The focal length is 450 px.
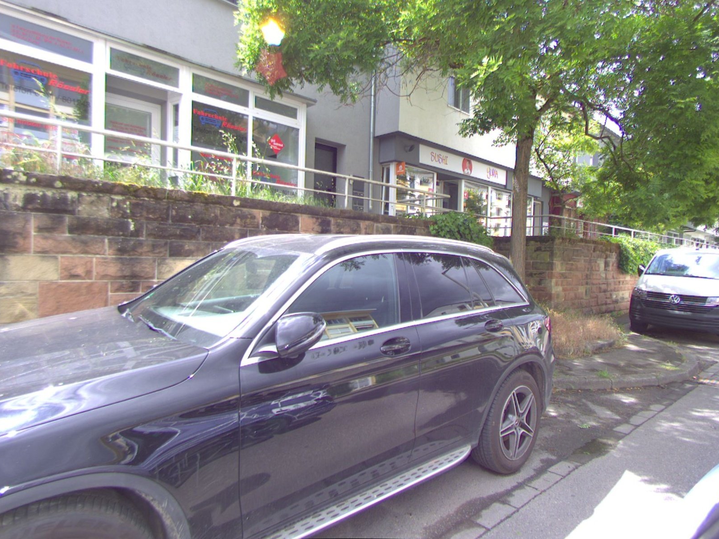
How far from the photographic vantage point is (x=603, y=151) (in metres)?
9.62

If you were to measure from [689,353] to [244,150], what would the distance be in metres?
7.22

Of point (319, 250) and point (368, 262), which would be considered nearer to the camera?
point (319, 250)

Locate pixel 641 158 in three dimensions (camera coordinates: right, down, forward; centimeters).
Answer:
(357, -135, 571)

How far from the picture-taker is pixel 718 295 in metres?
9.00

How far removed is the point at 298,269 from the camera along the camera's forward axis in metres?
2.27

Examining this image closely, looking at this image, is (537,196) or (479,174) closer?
(479,174)

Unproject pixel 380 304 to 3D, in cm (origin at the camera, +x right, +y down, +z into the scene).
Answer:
(19, 31, 405)

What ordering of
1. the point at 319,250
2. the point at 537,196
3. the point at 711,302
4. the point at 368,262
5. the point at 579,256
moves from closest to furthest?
the point at 319,250, the point at 368,262, the point at 711,302, the point at 579,256, the point at 537,196

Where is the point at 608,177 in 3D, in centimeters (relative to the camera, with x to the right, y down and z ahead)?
(586, -208, 1061)

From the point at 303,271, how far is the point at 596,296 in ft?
34.8

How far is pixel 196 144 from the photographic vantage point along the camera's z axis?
4401 mm

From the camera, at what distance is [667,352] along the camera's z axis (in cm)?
706

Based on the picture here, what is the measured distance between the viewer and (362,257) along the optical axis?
8.70ft

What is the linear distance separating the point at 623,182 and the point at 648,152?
205 inches

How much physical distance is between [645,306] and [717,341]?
1407mm

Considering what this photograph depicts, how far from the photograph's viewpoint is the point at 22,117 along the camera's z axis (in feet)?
11.5

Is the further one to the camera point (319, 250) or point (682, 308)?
point (682, 308)

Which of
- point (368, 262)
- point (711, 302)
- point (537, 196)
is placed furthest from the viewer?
point (537, 196)

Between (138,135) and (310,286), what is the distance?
287 centimetres

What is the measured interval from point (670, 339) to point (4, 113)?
1004 cm

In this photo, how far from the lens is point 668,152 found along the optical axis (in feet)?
18.7

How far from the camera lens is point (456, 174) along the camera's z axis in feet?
45.0
